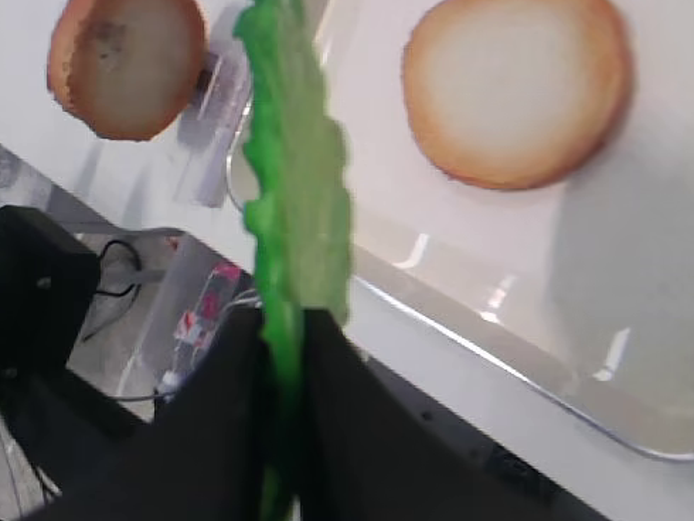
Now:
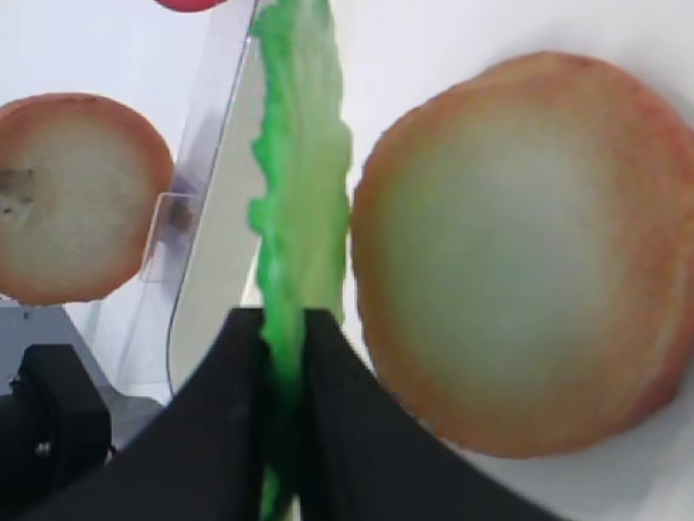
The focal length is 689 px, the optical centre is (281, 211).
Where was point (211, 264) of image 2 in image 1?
hidden
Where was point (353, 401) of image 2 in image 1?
on the gripper
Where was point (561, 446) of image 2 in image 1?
[540, 176]
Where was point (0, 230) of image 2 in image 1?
[97, 70]
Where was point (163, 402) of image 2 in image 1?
[179, 229]
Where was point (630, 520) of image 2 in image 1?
[567, 214]
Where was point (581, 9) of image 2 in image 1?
out of view
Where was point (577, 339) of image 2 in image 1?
[554, 118]
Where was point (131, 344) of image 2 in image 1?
[136, 191]
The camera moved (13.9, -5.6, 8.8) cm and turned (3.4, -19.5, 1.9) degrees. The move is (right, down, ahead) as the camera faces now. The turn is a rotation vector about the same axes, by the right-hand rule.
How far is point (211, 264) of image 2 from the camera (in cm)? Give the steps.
Match in image 1: hidden, so can't triangulate
Estimated depth ≈ 26.9 cm
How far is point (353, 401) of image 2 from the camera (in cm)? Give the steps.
Match in image 1: it moves with the camera, so can't triangulate
Estimated depth ≈ 8.6 cm
